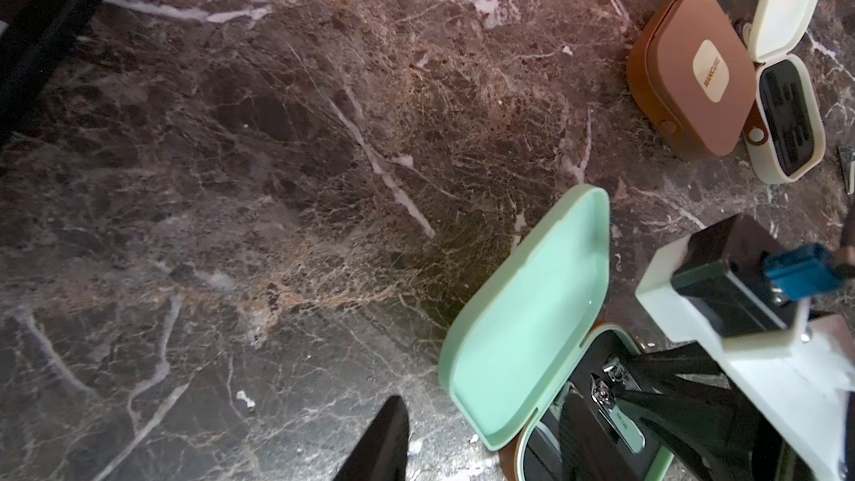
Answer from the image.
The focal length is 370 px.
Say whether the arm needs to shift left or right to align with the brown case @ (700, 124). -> Right
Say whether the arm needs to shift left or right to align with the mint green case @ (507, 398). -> Right
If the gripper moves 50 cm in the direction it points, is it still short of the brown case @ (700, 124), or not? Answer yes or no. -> No
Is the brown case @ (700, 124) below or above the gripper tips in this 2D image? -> Above
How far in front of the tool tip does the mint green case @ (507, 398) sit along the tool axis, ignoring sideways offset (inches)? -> About 2.5 in
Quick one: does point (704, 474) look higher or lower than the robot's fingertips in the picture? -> Lower
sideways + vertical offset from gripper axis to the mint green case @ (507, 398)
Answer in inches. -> 0.5 in to the right, 3.1 in down
